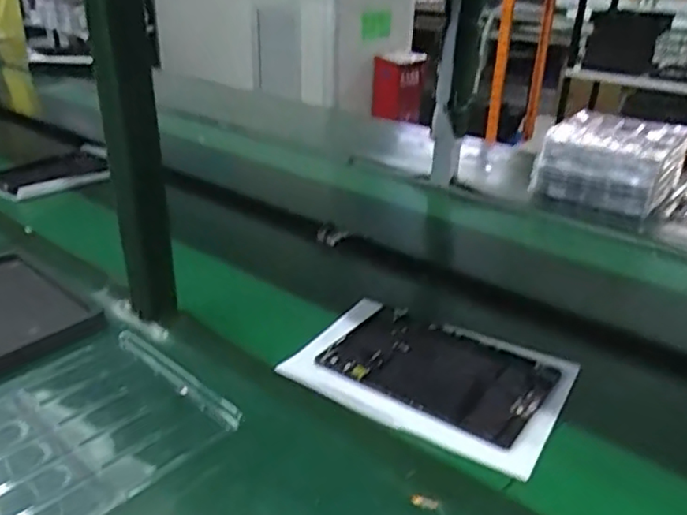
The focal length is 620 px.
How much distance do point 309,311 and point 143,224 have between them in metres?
0.259

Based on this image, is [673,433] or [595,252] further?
[595,252]

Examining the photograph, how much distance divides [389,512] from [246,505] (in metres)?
0.122

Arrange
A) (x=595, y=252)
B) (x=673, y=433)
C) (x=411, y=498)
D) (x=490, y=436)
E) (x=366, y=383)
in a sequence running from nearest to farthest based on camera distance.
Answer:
(x=411, y=498) < (x=490, y=436) < (x=366, y=383) < (x=673, y=433) < (x=595, y=252)

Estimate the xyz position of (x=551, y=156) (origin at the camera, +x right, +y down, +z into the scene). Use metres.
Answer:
(0.413, -0.199, 1.260)

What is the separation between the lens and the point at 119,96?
717 millimetres

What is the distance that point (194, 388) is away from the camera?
2.183 feet

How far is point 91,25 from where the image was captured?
0.653m

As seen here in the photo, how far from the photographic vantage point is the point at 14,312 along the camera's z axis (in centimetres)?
77.3

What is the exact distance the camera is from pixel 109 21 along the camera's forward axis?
647mm

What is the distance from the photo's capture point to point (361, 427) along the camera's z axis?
61.4 centimetres

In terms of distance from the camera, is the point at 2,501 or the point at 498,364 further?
the point at 498,364

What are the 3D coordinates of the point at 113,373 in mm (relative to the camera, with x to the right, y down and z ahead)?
(-254, 128, 679)

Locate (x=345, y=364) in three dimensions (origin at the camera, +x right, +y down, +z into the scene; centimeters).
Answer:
(0.3, 12.3, 71.1)

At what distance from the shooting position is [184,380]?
677 mm

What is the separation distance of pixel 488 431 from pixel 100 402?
39.5cm

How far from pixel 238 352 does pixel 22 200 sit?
69.4 centimetres

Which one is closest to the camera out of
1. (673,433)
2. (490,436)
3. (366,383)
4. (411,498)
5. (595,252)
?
(411,498)

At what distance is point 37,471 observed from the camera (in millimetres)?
557

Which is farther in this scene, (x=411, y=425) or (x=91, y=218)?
(x=91, y=218)

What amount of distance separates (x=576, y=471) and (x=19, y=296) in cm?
71.1

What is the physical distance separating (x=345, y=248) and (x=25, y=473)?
0.585 meters

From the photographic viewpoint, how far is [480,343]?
2.498ft
